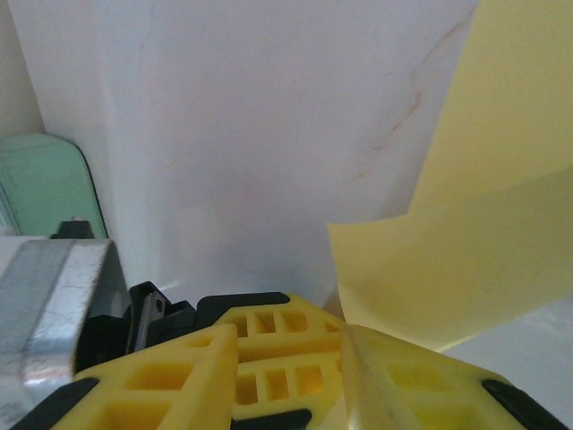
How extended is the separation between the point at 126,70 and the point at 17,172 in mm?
198

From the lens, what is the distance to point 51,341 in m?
0.082

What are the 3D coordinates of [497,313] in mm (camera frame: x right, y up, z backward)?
(63, -29, -103)

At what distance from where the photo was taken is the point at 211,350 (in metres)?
0.074

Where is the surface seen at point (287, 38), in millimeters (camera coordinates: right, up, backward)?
(1, 67, -132)

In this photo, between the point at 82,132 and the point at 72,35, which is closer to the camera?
the point at 72,35

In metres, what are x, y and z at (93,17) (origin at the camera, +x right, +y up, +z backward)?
(-0.142, 0.147, -0.259)

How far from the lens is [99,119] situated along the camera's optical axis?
1.035ft

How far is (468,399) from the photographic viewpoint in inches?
2.28

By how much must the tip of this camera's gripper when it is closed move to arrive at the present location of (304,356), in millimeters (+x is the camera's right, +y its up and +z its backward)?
(6, -18, -33)

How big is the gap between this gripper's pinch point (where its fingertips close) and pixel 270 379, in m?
0.037

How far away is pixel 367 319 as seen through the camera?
145 mm

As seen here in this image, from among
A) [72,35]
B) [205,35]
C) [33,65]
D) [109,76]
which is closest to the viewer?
[205,35]

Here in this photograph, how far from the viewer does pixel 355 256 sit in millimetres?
140

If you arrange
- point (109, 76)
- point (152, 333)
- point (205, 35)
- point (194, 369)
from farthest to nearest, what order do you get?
point (109, 76)
point (205, 35)
point (152, 333)
point (194, 369)

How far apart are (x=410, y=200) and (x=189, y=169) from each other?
14.6 cm

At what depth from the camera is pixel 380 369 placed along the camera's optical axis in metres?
0.067

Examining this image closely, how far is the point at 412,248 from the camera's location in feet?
0.392

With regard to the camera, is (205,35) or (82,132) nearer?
(205,35)

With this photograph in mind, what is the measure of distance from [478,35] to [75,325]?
0.403 ft

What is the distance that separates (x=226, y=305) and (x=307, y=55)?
103 mm

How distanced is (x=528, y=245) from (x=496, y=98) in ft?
0.129

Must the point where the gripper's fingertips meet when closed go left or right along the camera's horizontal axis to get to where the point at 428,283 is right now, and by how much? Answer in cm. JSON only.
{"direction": "right", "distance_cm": 4.7}

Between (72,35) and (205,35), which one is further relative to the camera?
(72,35)

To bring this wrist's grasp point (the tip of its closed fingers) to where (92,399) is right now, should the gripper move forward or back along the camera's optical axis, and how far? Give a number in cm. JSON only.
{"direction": "back", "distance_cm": 3.7}

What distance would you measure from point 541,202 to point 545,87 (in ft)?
0.091

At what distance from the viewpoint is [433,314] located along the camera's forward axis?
0.386 feet
